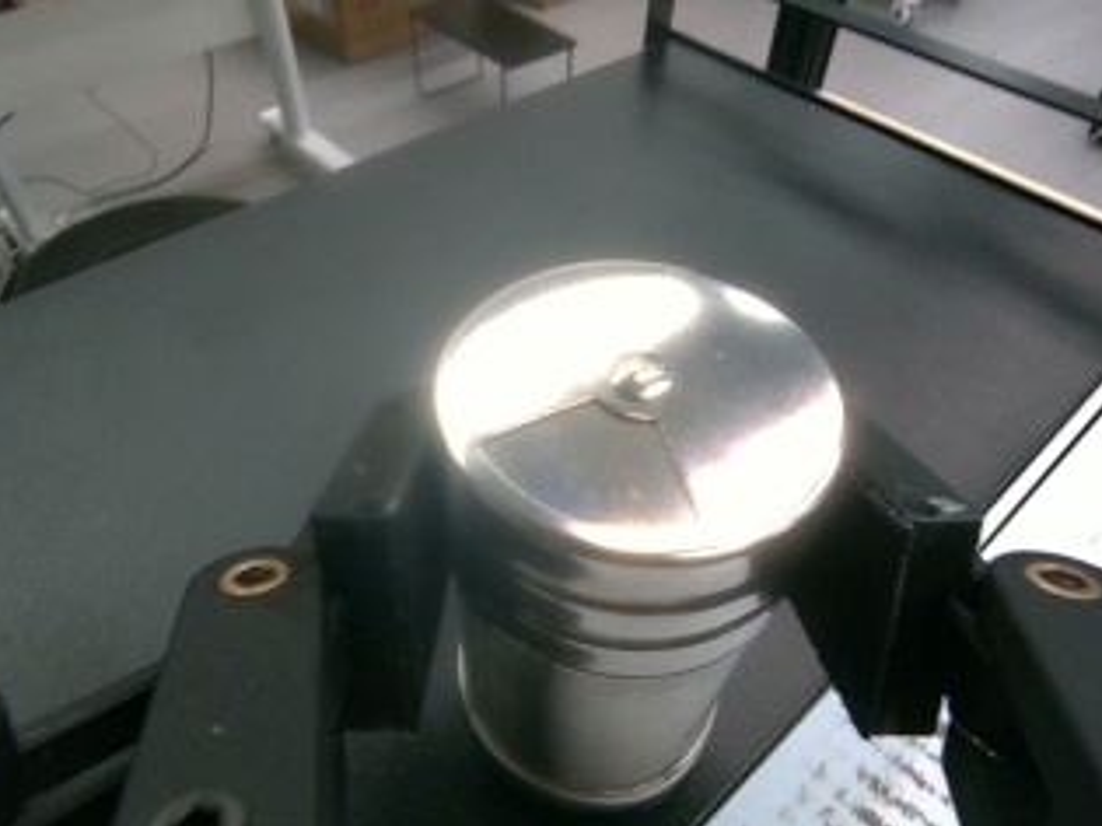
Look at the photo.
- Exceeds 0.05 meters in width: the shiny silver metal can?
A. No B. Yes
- A.
